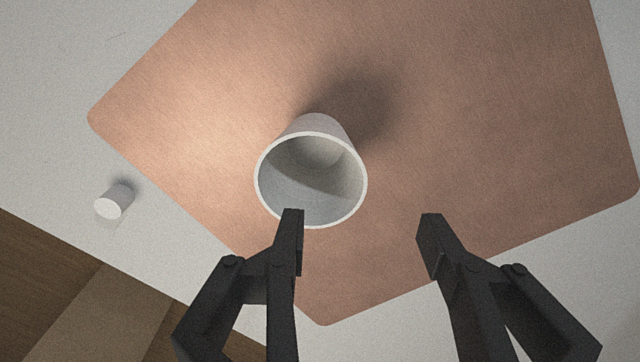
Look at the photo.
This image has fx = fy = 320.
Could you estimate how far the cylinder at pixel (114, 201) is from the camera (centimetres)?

approximately 31.7 centimetres

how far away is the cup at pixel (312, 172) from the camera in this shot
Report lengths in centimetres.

approximately 30.9 centimetres

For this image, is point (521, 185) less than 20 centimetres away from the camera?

no

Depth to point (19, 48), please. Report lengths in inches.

approximately 10.6 inches

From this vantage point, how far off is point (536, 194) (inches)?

approximately 12.7 inches

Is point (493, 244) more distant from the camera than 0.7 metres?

no

